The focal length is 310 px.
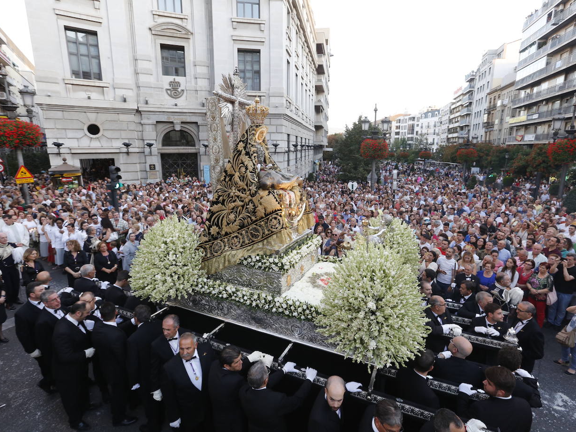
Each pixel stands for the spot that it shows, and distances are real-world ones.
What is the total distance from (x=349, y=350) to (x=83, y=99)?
25106 millimetres

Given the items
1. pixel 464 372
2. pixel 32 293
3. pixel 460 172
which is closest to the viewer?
pixel 464 372

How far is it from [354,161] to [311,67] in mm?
18878

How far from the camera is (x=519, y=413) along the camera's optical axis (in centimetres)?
347

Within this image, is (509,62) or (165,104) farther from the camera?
(509,62)

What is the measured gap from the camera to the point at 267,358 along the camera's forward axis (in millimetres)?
4646

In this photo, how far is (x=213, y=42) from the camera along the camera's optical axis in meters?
23.0

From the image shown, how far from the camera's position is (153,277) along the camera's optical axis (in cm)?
574

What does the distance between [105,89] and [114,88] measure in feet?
1.85

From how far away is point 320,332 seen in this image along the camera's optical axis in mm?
4824

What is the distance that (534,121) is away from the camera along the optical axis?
40534 millimetres

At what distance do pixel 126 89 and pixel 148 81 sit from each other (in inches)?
64.6

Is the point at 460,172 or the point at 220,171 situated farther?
the point at 460,172

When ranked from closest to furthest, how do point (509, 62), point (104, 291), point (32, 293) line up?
point (32, 293)
point (104, 291)
point (509, 62)

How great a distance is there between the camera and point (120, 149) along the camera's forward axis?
2358 cm

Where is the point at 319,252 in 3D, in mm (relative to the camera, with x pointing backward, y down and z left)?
(-7938, 917, -798)

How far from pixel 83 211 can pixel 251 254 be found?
346 inches

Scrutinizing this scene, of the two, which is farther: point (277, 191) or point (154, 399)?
point (277, 191)

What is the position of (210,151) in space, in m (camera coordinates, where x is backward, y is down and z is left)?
(-6.71, -1.37, 1.65)

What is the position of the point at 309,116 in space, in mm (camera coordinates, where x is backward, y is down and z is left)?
(-40878, -12958, -2810)

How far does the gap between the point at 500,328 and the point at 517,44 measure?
77777 millimetres

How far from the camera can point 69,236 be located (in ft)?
33.1

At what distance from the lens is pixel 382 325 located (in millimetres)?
4201
